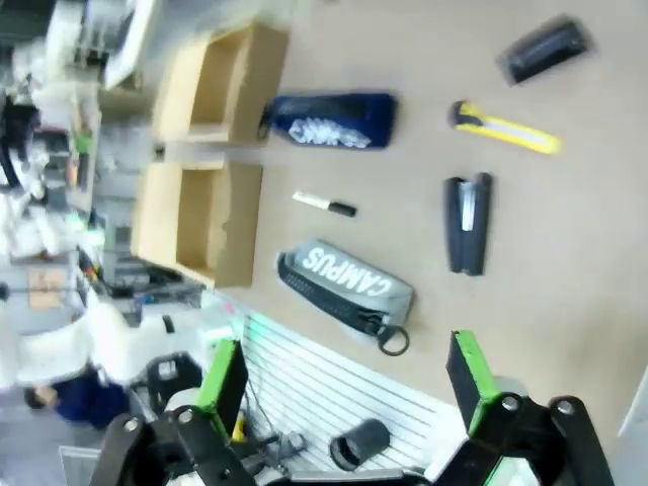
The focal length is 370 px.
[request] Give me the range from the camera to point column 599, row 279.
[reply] Approx. 32.2 centimeters.
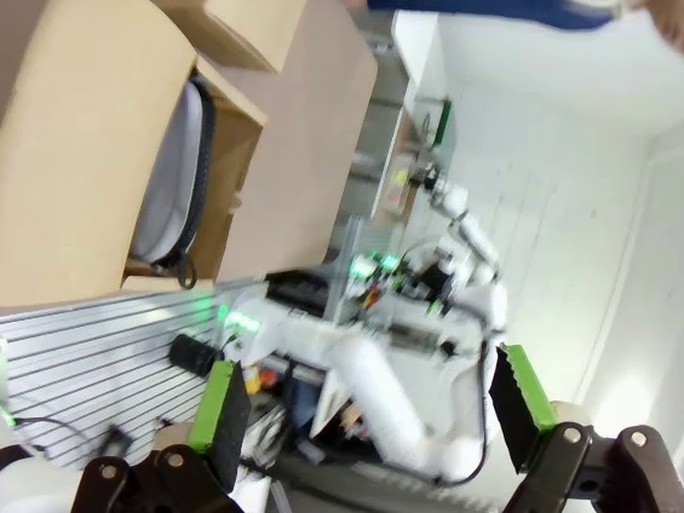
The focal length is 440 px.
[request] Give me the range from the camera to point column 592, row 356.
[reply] Approx. 325.4 centimeters.
